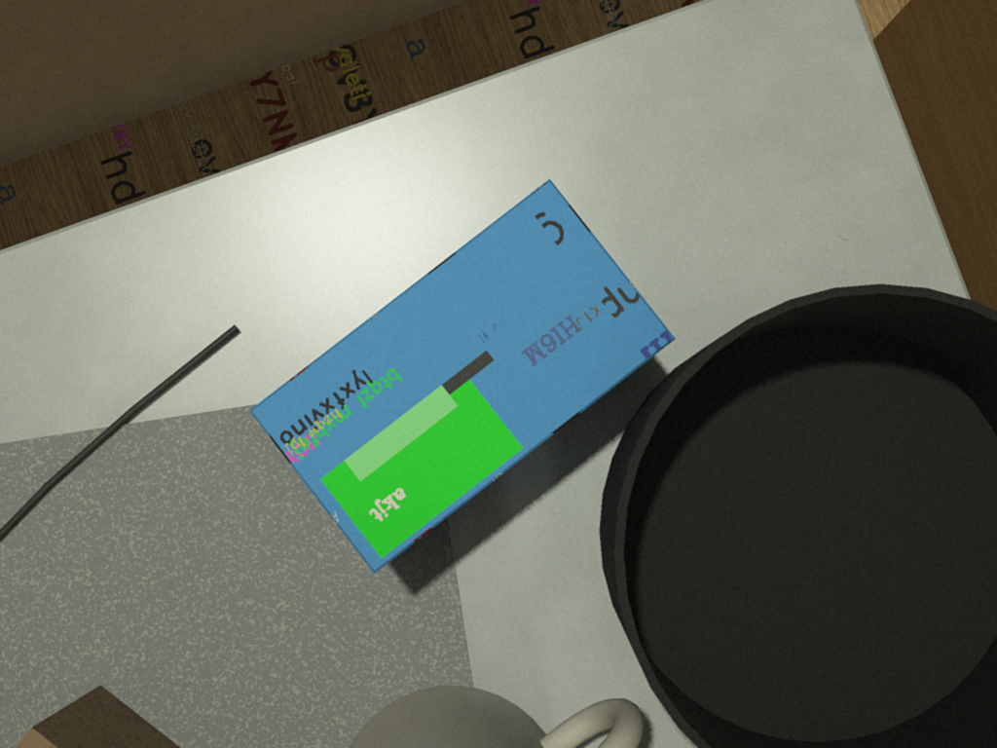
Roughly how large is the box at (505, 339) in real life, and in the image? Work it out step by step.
Actual size ≈ 12.6 cm
Opposite edges: (312, 491), (611, 258)
Size in pixels = √((611 - 312)² + (491 - 258)²) = 379 px
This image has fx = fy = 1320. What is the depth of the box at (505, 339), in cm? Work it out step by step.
Depth = focal length × actual size / size in pixels = 1320 × 12.6 / 379 = 43.9 cm
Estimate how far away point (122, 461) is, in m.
0.511
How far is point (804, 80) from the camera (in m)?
0.520
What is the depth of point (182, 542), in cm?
50.9
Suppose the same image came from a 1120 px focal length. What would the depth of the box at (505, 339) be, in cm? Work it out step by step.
Depth = focal length × actual size / size in pixels = 1120 × 12.6 / 379 = 37.2 cm
